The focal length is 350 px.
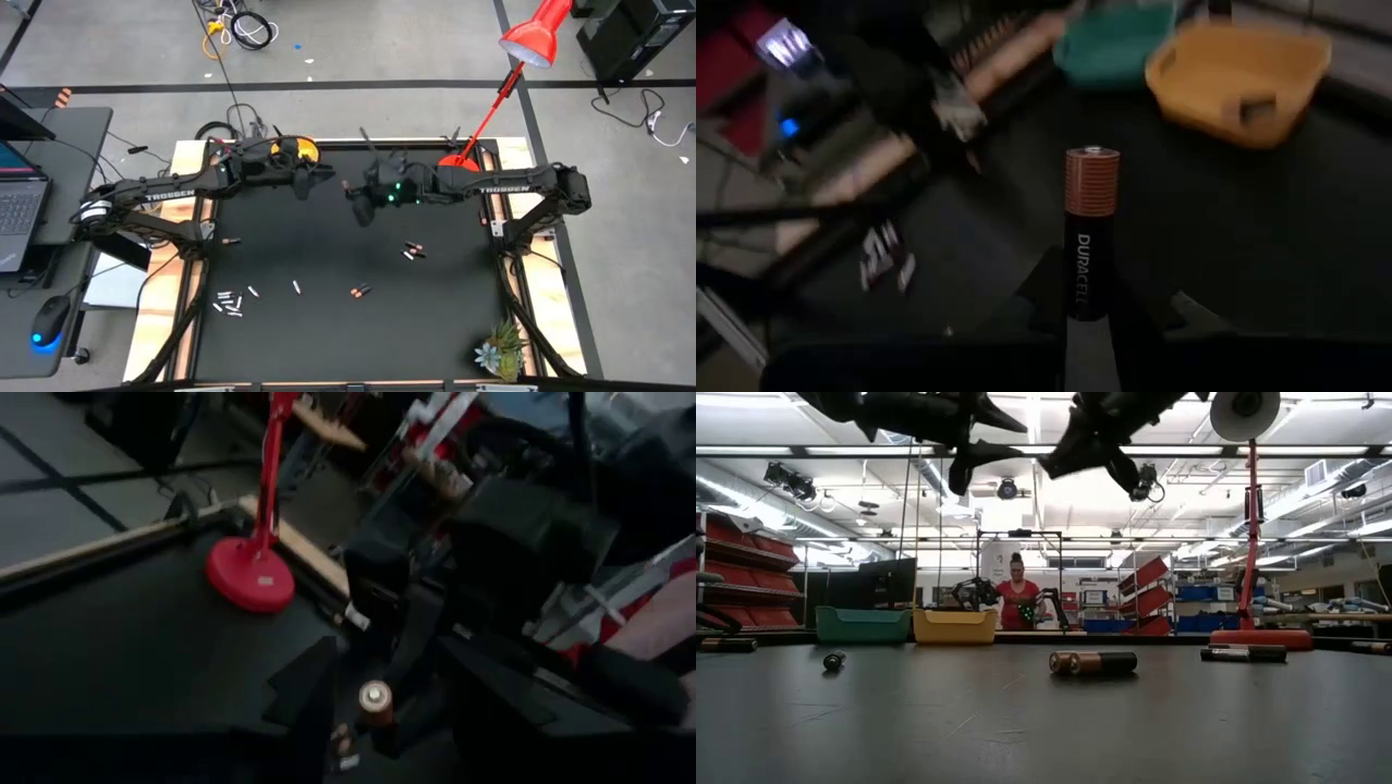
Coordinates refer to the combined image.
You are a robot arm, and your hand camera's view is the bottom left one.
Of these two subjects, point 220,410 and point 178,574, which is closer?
point 178,574

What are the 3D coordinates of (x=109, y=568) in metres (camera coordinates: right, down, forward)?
(-0.295, -0.029, 0.427)

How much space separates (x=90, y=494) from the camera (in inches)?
67.11

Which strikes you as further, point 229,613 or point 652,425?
point 229,613

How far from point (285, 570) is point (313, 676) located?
1.784 feet

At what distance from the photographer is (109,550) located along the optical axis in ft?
1.413

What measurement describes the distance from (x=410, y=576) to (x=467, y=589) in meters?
0.041

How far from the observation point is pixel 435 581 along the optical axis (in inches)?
8.34

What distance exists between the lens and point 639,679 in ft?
0.485

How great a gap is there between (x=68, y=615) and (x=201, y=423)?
321.5cm

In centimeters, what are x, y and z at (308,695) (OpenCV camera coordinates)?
(-0.8, 2.0, 6.7)

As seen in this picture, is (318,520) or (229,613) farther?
(318,520)

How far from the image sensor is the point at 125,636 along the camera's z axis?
1.247 feet

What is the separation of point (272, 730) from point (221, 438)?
349.0 cm

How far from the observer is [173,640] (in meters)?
0.414

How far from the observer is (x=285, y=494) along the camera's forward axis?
2.956 metres

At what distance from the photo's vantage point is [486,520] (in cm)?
16.9

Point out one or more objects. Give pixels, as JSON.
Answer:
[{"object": "held battery", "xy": [376, 702]}]
